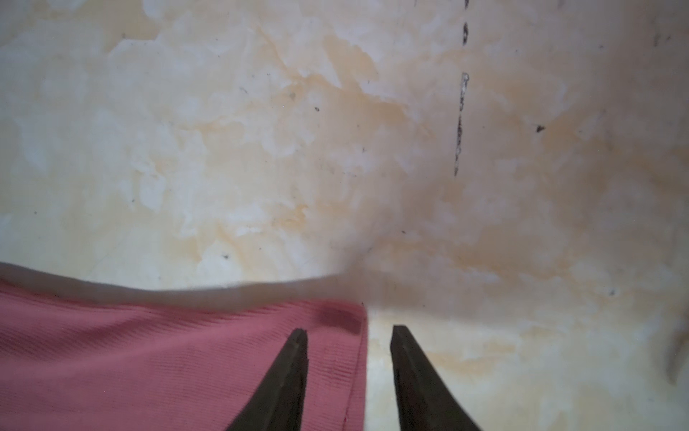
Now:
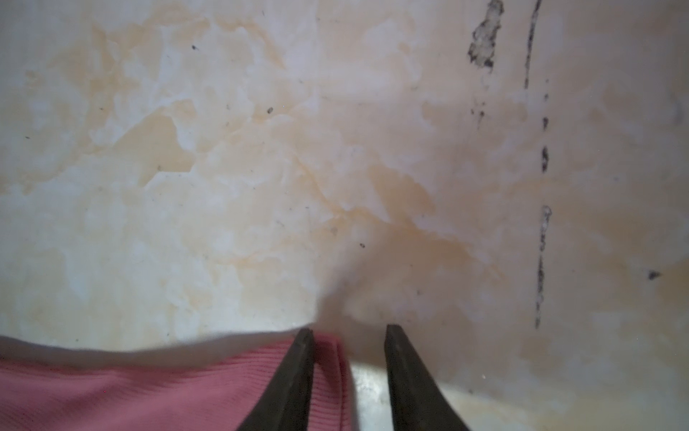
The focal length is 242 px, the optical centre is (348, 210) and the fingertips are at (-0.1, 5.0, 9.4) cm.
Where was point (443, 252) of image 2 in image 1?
[384, 113]
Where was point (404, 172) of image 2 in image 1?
[354, 43]
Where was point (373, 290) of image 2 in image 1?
[325, 149]
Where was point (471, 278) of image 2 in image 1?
[406, 136]
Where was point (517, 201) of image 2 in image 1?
[443, 69]
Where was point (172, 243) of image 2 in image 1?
[137, 110]
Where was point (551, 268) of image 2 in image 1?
[467, 125]
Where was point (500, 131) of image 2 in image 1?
[432, 8]
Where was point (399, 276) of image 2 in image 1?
[348, 134]
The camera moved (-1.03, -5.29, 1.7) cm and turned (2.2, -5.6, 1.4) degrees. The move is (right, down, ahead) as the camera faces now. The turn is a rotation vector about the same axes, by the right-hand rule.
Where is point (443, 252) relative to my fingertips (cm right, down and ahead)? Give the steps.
Same point in image 1: (384, 113)
Lens distortion: small
With the camera's turn undone = (384, 113) rotated by (-2.2, 5.6, -1.4) degrees = (406, 121)
Parallax in y = 121 - 252 = -131 px
Pixels from centre = 121 - 210 = -89 px
Depth = (focal length · move down - pixels from centre · move ahead) / parallax = (242 · (-5.29) - (-89) · 1.7) / (-131) = (-1280.18 - (-151.3)) / (-131) = -1128.88 / (-131) = 8.6 cm
Right of the camera = (x - centre x) · depth / focal length = (443 - 348) · 8.6 / 242 = 3.4 cm
Down from the camera = (y - centre y) · depth / focal length = (252 - 210) · 8.6 / 242 = 1.5 cm
From the fingertips = (right, down, depth) - fingertips = (3.4, 1.5, 8.6) - (-0.1, 5.0, 9.4) = (3.5, -3.5, -0.8) cm
Is that point where the fingertips would close? no
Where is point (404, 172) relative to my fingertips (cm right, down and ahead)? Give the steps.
Same point in image 1: (354, 43)
Lens distortion: small
With the camera's turn undone = (354, 43) rotated by (-2.2, 5.6, -1.4) degrees = (373, 55)
Parallax in y = 55 - 172 = -117 px
Pixels from centre = 55 - 210 = -155 px
Depth = (focal length · move down - pixels from centre · move ahead) / parallax = (242 · (-5.29) - (-155) · 1.7) / (-117) = (-1280.18 - (-263.5)) / (-117) = -1016.68 / (-117) = 8.7 cm
Right of the camera = (x - centre x) · depth / focal length = (404 - 348) · 8.7 / 242 = 2.0 cm
Down from the camera = (y - centre y) · depth / focal length = (172 - 210) · 8.7 / 242 = -1.4 cm
From the fingertips = (right, down, depth) - fingertips = (2.0, -1.4, 8.7) - (-0.1, 5.0, 9.4) = (2.1, -6.4, -0.7) cm
Is that point where the fingertips would close? no
